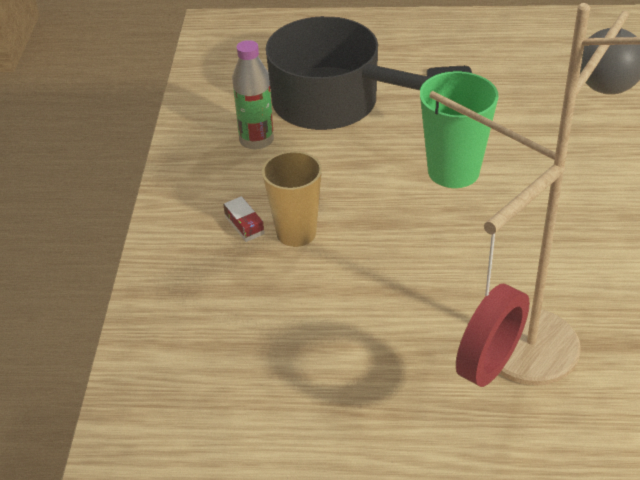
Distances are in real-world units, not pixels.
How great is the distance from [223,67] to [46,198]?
1354mm

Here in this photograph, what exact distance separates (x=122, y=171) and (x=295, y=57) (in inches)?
56.00

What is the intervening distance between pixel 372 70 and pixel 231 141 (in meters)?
0.24

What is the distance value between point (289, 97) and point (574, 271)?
0.50m

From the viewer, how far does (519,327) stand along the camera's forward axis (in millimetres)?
1072

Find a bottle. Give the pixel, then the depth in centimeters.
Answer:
(252, 98), 146.5 centimeters

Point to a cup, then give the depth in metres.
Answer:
(293,202), 1.307 metres

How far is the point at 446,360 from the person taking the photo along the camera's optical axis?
122.2 centimetres

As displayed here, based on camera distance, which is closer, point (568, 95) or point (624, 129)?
point (568, 95)

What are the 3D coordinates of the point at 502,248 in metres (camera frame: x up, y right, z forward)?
(-0.011, 0.240, 1.356)

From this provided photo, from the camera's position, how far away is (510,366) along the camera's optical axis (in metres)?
1.19

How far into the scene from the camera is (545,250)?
1110 millimetres

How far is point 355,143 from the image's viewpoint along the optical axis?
1.53 m

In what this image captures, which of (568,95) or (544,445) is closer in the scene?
(568,95)

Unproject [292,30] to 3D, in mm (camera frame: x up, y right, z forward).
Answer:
(327, -43, 1609)

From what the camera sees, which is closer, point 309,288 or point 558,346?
point 558,346

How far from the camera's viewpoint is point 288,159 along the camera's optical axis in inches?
53.06

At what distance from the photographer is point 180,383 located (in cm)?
121.1

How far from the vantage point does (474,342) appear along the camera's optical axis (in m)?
1.00
